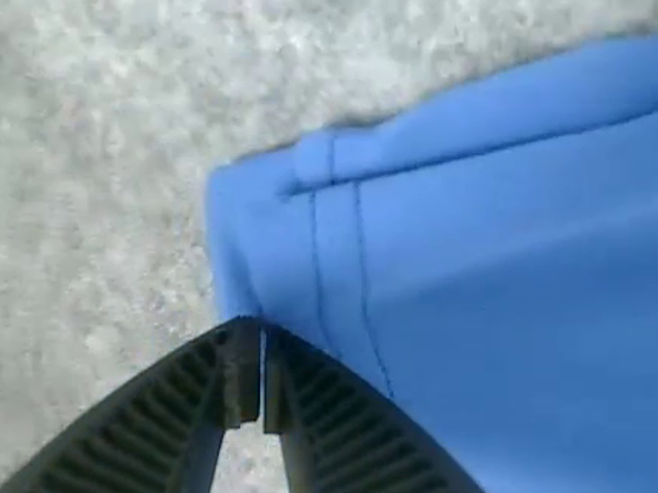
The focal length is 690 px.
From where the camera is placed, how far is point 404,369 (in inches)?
5.25

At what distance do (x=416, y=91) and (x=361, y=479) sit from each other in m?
0.068

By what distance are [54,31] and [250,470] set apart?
4.05 inches

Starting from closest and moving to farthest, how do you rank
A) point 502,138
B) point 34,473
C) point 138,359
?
point 34,473 < point 502,138 < point 138,359

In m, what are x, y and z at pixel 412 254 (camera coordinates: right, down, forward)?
(0.015, 0.001, 0.124)

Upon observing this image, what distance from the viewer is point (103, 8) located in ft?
0.387

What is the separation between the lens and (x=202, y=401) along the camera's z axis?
0.356ft

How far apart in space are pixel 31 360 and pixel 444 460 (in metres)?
0.095

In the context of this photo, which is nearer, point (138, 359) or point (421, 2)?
point (421, 2)

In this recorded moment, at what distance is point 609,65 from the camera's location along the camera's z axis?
11.5cm

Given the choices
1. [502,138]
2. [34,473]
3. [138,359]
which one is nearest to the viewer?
[34,473]

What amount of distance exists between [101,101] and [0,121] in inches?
0.77

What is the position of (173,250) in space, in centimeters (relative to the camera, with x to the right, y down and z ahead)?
(-3.1, 0.1, 13.7)

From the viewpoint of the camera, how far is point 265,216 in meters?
0.126

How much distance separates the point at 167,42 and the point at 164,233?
3.7 cm

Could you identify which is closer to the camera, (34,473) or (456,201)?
(34,473)

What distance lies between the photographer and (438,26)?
121mm

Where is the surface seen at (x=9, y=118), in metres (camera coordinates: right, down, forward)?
(-0.059, -0.024, 0.125)

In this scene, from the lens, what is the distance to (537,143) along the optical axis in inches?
4.60

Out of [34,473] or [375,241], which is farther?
[375,241]

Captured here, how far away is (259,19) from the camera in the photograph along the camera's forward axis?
4.70 inches

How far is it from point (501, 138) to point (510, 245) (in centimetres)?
1.9

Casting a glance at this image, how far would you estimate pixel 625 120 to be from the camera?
116 mm
